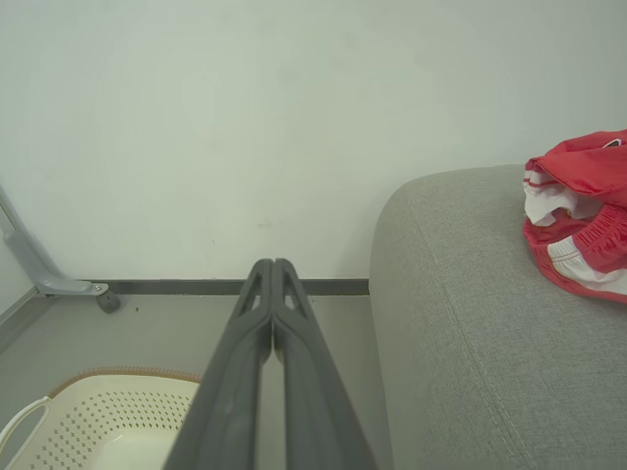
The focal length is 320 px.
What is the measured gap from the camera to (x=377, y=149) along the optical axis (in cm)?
60.7

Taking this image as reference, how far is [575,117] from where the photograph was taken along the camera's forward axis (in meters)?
0.553

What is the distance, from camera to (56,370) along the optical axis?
0.642 meters

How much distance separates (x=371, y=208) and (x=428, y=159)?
0.451 ft

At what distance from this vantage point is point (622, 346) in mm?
221

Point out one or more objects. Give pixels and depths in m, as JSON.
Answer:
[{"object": "seat", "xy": [469, 339], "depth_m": 0.268}]

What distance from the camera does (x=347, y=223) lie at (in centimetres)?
69.5

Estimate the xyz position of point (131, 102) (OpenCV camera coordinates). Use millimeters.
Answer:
(-343, -252, 587)

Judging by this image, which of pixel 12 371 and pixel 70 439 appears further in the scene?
pixel 12 371

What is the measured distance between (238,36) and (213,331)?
59.8cm

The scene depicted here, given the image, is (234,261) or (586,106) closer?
(586,106)

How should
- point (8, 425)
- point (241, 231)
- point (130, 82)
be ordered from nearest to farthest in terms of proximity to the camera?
1. point (8, 425)
2. point (130, 82)
3. point (241, 231)

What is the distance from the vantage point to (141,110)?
0.595 metres

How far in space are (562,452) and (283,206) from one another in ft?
1.889

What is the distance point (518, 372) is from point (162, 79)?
655 mm

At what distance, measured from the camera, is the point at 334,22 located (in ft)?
1.666

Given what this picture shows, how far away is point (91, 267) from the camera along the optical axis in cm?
81.6

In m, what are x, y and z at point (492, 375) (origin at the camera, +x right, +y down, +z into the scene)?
(0.133, 0.104, 0.237)
